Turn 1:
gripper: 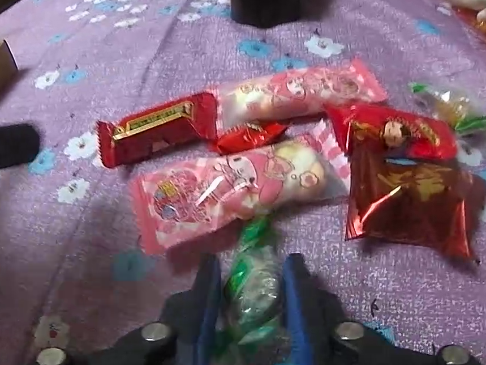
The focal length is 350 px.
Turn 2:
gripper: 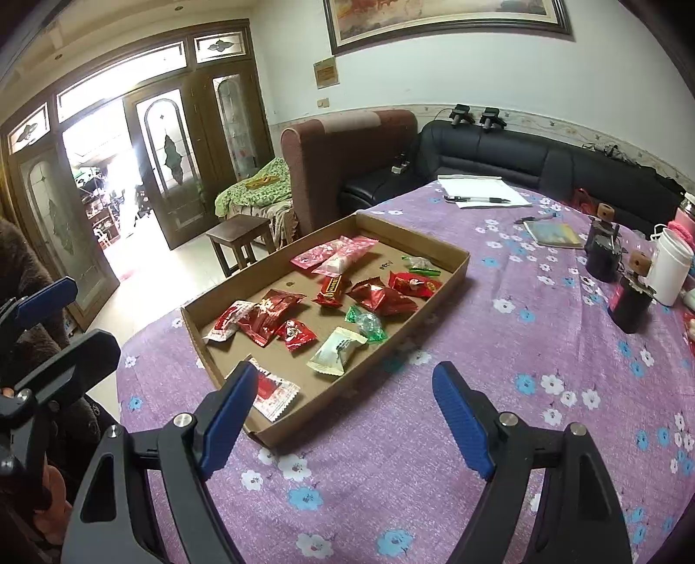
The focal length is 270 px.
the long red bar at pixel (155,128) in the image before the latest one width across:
2.5 cm
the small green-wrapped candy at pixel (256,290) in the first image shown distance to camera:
10.9 cm
